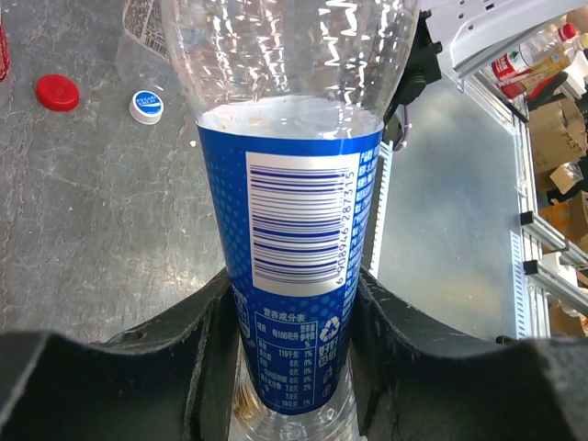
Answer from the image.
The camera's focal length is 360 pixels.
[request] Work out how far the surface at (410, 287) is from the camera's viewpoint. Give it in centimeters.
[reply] ~50.7 centimeters
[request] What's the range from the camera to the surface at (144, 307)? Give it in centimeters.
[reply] ~31.3 centimeters
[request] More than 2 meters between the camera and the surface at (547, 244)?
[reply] no
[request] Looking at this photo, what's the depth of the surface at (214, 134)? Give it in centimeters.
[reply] ~7.5 centimeters
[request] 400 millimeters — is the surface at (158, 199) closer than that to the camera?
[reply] yes
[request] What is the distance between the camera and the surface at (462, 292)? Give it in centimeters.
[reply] ~57.1 centimeters
